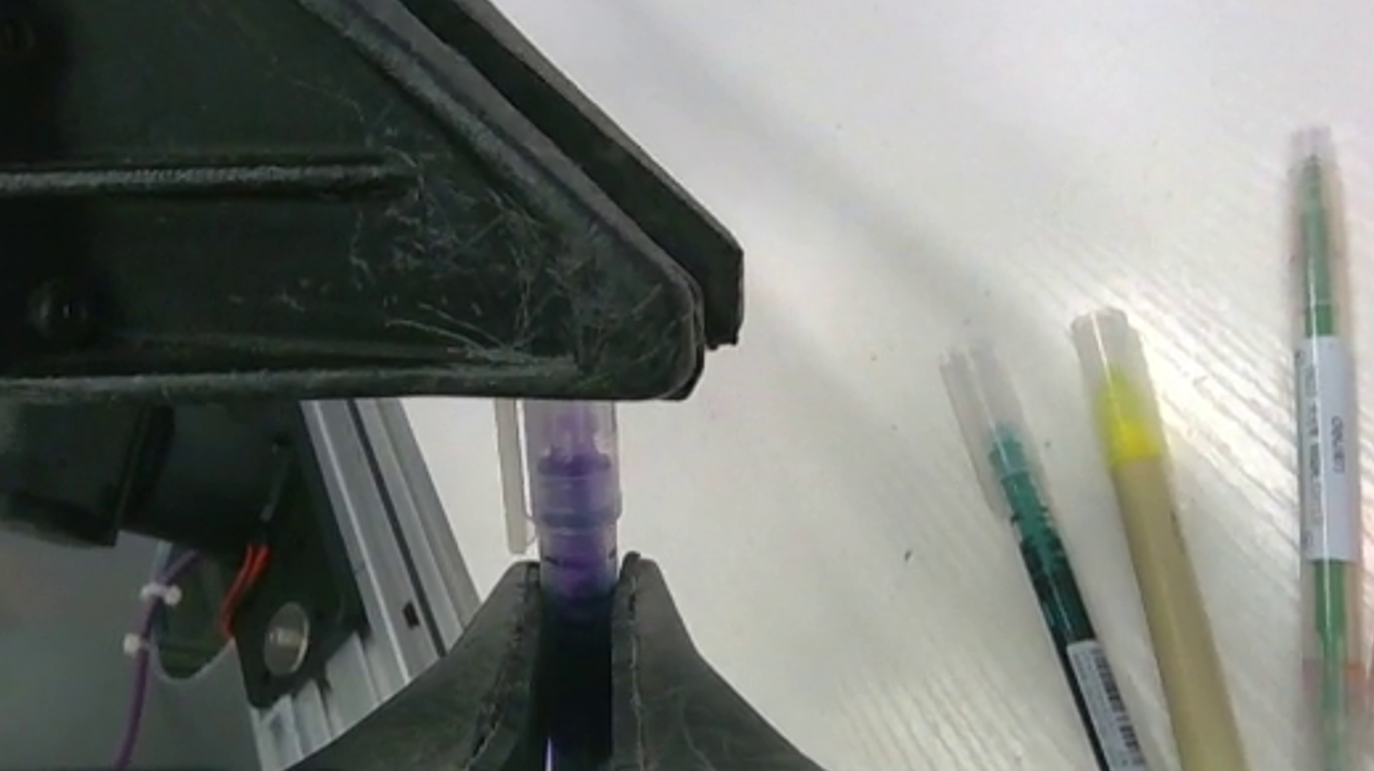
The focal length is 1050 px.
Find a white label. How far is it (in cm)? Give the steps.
Location: (1322, 361)
Opposite edges: (1323, 337), (1330, 560)
Size in the image = √((1330 − 1323)² + (560 − 337)²) = 223 px
Physical size ≈ 4.8 cm
Distance from the camera = focal length × physical size / size in the image = 1050 × 4.8 / 223 = 22.6 cm
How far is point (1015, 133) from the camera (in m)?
0.290
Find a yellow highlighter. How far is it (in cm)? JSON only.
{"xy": [1110, 351], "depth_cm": 24.8}
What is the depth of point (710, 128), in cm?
37.0
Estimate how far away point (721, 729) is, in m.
0.087
